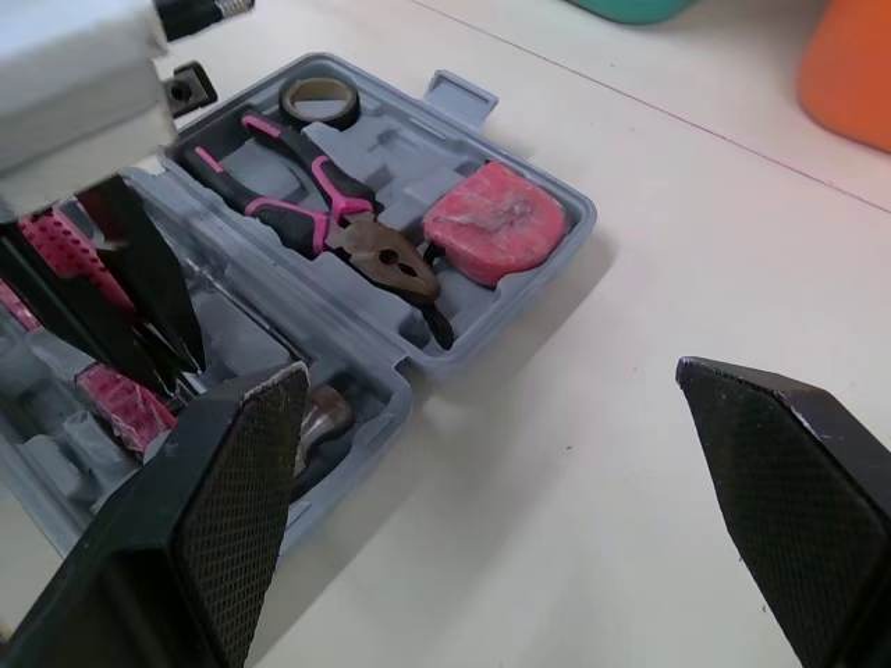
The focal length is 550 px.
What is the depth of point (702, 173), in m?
0.291
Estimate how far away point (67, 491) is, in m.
0.190
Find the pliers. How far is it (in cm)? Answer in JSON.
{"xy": [351, 233], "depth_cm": 24.9}
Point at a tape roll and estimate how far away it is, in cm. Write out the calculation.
Position in the image: (326, 100)
Endpoints: (280, 103), (358, 103)
Apparent span = 358 - 280 = 78 px
Real span ~ 4.3 cm
Distance from the camera = focal length * real span / apparent span = 550 * 4.3 / 78 = 30.3 cm
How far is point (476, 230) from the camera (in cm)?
24.3
